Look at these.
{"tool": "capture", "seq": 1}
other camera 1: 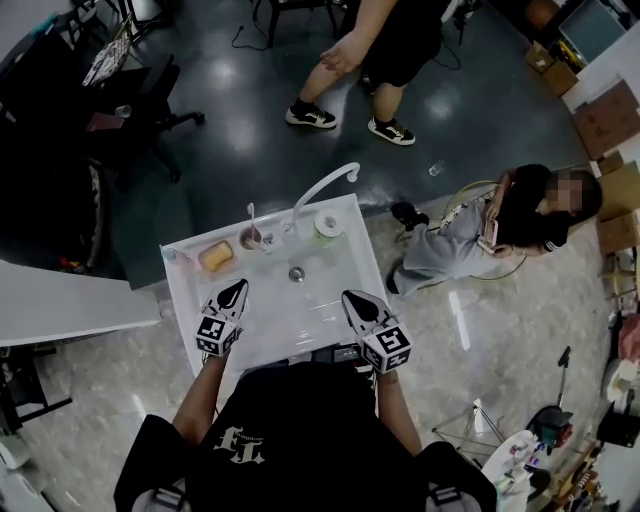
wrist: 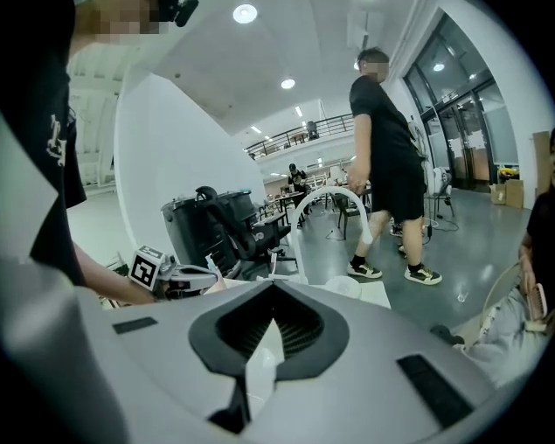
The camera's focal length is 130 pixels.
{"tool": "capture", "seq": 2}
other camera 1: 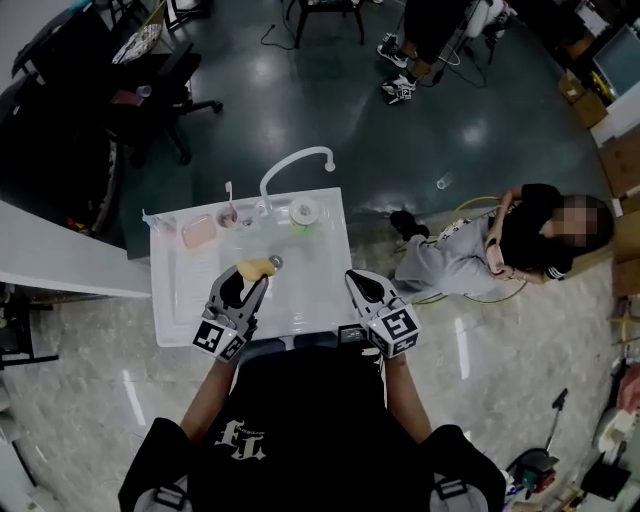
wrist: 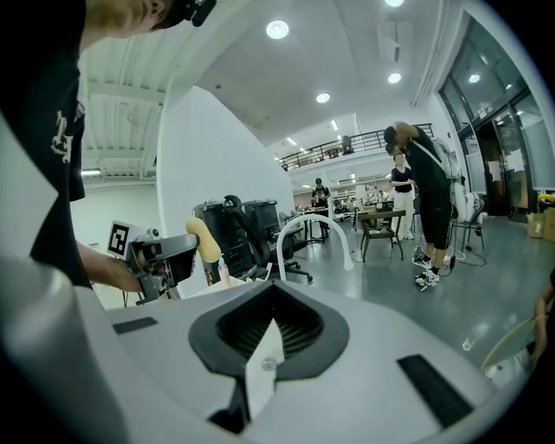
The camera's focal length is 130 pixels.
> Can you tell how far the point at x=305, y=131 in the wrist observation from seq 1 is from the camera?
18.2 ft
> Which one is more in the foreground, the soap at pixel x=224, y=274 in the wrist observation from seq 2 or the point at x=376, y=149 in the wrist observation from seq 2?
the soap at pixel x=224, y=274 in the wrist observation from seq 2
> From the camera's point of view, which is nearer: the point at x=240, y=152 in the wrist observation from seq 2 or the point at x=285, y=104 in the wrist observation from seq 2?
the point at x=240, y=152 in the wrist observation from seq 2
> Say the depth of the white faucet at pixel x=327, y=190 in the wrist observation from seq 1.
1.0 ft
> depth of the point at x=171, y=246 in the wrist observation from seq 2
0.6 ft
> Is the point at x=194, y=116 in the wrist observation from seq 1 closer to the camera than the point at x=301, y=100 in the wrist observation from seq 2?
yes
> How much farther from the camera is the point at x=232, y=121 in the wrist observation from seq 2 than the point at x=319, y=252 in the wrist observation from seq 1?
2.7 ft
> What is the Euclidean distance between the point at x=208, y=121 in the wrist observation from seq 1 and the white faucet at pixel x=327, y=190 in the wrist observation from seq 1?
11.4 ft
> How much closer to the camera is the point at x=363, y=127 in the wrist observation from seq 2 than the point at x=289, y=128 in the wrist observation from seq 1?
6.6 ft
